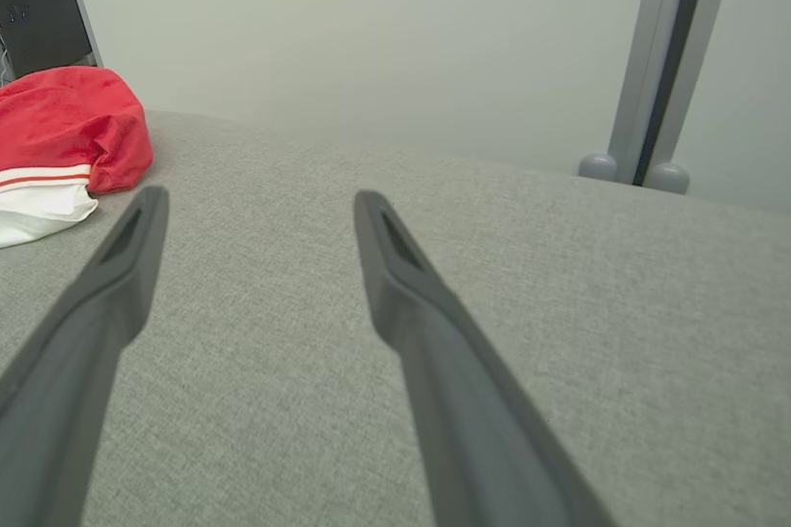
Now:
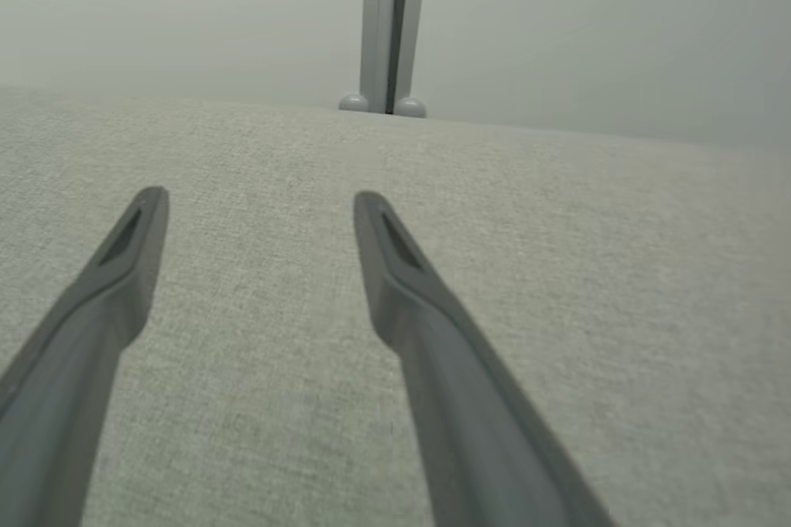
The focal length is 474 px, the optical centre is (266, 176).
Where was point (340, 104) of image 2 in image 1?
[582, 163]
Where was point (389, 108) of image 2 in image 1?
[639, 172]
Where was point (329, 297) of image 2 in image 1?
[737, 422]
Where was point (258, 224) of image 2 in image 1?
[619, 323]
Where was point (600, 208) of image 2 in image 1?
out of view
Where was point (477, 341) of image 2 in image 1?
on the gripper
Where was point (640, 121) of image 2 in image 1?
out of view
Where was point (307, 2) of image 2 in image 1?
[557, 55]
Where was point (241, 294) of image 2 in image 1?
[633, 402]
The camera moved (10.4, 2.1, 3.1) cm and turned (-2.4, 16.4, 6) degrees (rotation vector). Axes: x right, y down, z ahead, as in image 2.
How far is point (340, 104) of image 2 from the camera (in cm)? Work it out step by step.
In image 1: (582, 163)
Lens distortion: small
Without the rotation = (582, 163) rotated by (2.4, -16.4, -6) degrees = (411, 124)
Disparity in x = 411 − 340 = 71 px
Pixels from centre = 411 − 266 = 145 px
Depth = (focal length × move right − pixels from centre × move ahead) ÷ disparity = (474 × 10.4 − 145 × 3.1) ÷ 71 = (4929.6 − 449.5) ÷ 71 = 4480.1 ÷ 71 = 63.1 cm
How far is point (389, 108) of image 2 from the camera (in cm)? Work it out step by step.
In image 1: (639, 172)
Lens distortion: too large to triangulate
Depth ≈ 62.5 cm
